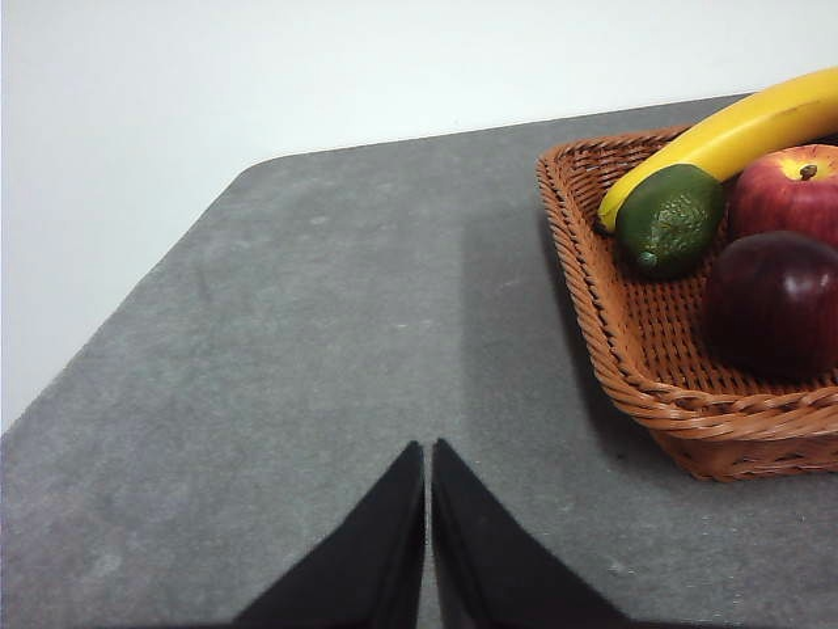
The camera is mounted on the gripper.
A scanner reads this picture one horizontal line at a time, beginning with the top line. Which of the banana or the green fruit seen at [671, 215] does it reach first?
the banana
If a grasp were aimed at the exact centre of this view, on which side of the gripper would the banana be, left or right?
right
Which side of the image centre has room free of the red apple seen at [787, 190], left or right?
left
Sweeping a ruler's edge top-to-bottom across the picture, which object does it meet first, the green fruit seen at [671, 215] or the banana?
the banana
